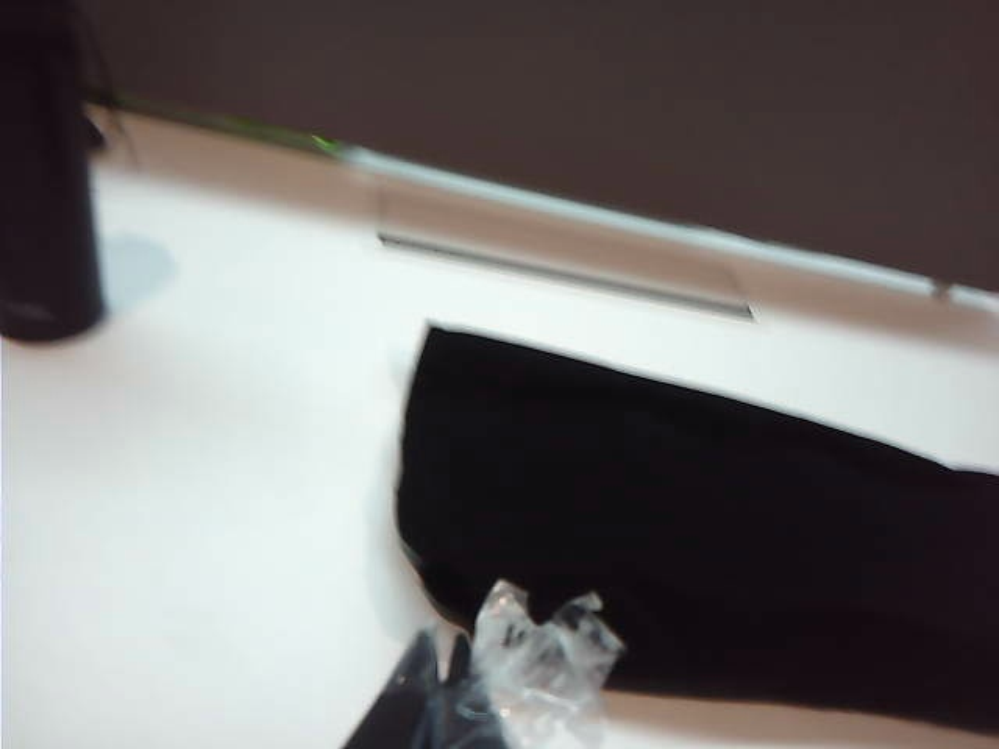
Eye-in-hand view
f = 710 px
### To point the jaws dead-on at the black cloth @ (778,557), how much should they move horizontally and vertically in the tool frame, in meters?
right by 0.171 metres / down by 0.233 metres

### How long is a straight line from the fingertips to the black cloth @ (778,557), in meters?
about 0.395 metres

